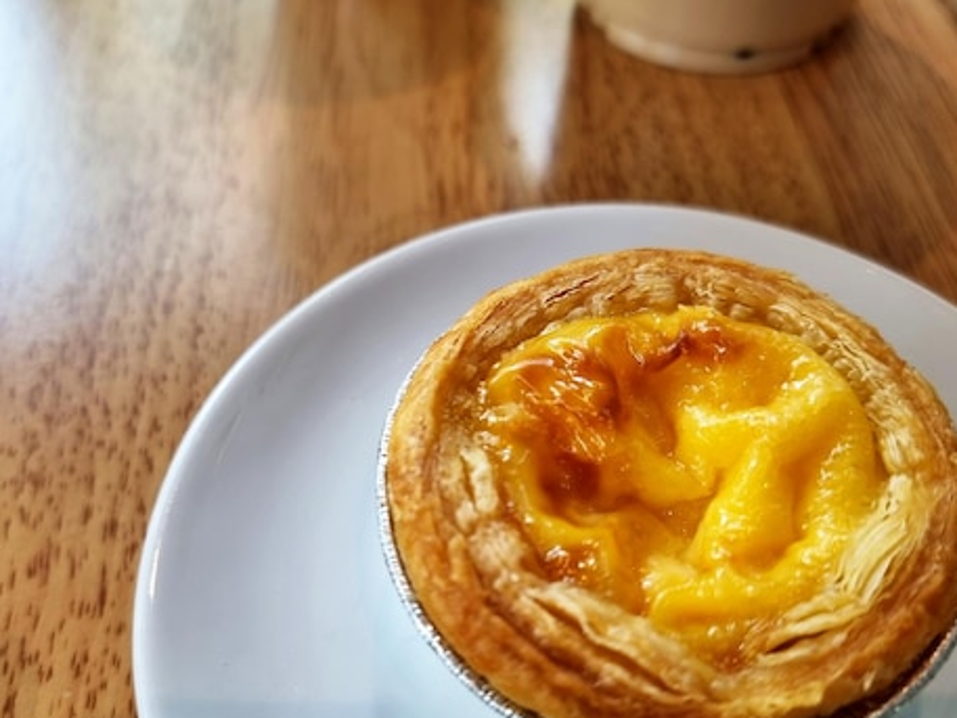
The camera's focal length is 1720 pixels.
More than 80 mm wide: is that true of the custard filling? Format: JSON -> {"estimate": false}
i need the depth for the custard filling
In mm, please. Format: JSON -> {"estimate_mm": 220}
How far apart are the custard filling at column 681, row 467 and the flaky pastry crust at column 618, row 643 in real space, point to point in mm? Format: JSON -> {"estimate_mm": 29}
